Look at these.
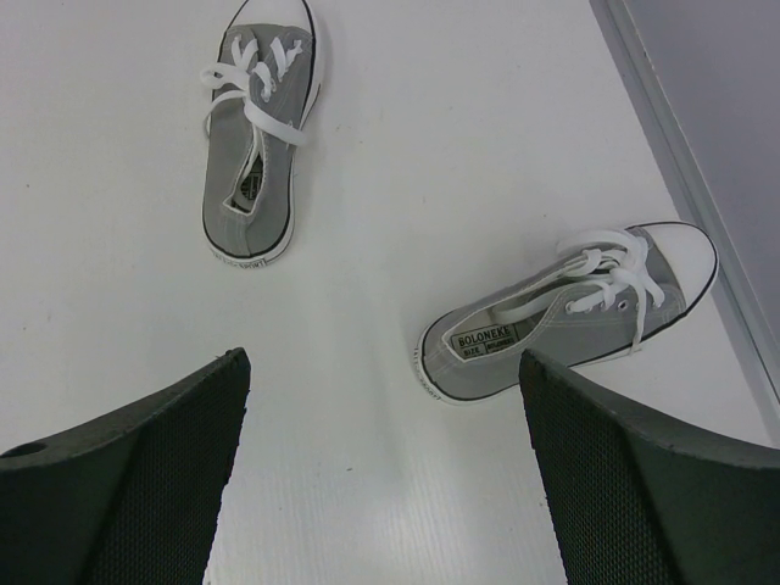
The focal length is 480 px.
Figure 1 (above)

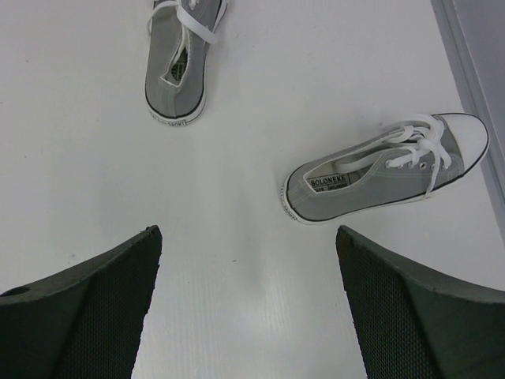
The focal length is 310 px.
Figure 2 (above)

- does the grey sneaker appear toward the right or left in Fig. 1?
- right
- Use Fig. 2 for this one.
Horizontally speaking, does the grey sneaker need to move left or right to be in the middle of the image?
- left
